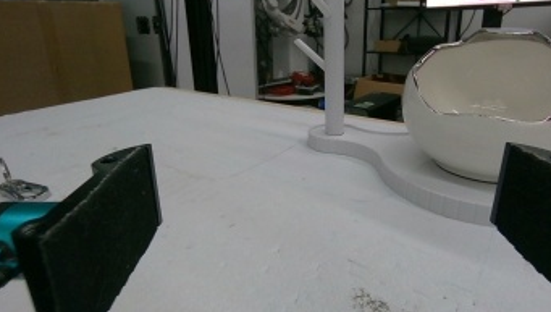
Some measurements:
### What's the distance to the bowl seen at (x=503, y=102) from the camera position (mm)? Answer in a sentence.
The bowl seen at (x=503, y=102) appears at a camera distance of 287 millimetres.

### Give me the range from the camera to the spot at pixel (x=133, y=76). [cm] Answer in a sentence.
The distance between the lens and the spot at pixel (x=133, y=76) is 251 centimetres.

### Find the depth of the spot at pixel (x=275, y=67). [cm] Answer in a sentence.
The z-distance from the camera to the spot at pixel (x=275, y=67) is 329 centimetres.

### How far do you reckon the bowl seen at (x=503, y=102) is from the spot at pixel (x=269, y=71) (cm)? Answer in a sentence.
Taking depth into account, the bowl seen at (x=503, y=102) and the spot at pixel (x=269, y=71) are 305 centimetres apart.

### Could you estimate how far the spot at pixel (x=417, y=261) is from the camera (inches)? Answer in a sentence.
The spot at pixel (x=417, y=261) is at a depth of 8 inches.

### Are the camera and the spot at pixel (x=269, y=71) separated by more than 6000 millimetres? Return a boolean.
false

